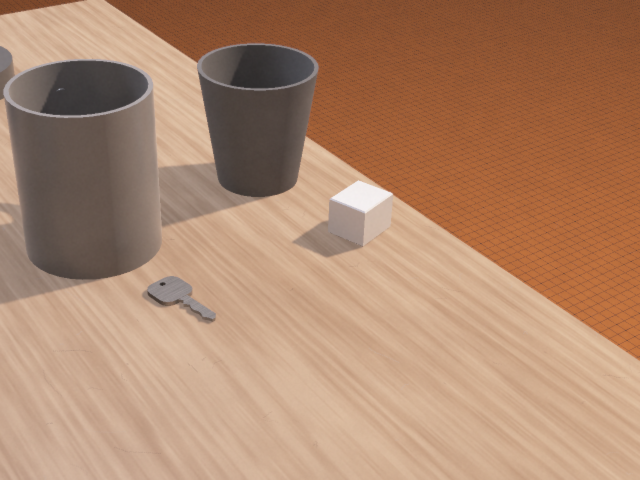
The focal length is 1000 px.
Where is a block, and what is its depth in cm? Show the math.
Location: (360, 213)
Edges: (349, 240), (370, 185)
Span in pixels = sqrt((370 - 349)**2 + (240 - 185)**2) = 59 px
True span ~ 4.3 cm
Distance from the camera = focal length * true span / span in pixels = 1000 * 4.3 / 59 = 72.9 cm
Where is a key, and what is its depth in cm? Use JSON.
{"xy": [176, 294], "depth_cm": 62.9}
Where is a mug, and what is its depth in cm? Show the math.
Location: (86, 166)
Edges: (76, 59), (89, 279)
Span in pixels = sqrt((89 - 76)**2 + (279 - 59)**2) = 220 px
True span ~ 14.5 cm
Distance from the camera = focal length * true span / span in pixels = 1000 * 14.5 / 220 = 65.9 cm
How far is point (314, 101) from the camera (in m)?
3.161
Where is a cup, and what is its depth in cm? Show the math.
Location: (257, 118)
Edges: (233, 192), (262, 44)
Span in pixels = sqrt((262 - 233)**2 + (192 - 44)**2) = 151 px
True span ~ 11.5 cm
Distance from the camera = focal length * true span / span in pixels = 1000 * 11.5 / 151 = 76.2 cm
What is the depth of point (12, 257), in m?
0.664
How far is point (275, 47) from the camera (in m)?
0.754
